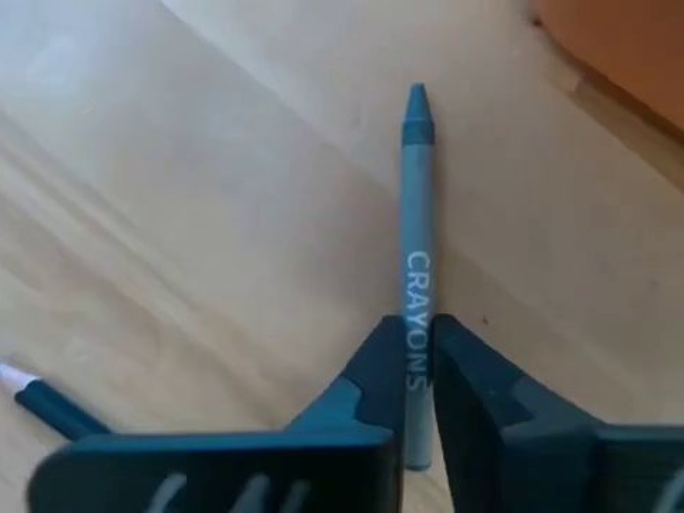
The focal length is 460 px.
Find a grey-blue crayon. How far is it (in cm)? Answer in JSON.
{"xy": [415, 214], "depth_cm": 9.4}
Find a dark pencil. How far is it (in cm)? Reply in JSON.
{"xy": [39, 399], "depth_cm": 10.1}
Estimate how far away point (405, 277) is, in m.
0.095
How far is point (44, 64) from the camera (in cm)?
10.2
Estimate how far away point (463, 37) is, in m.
0.097
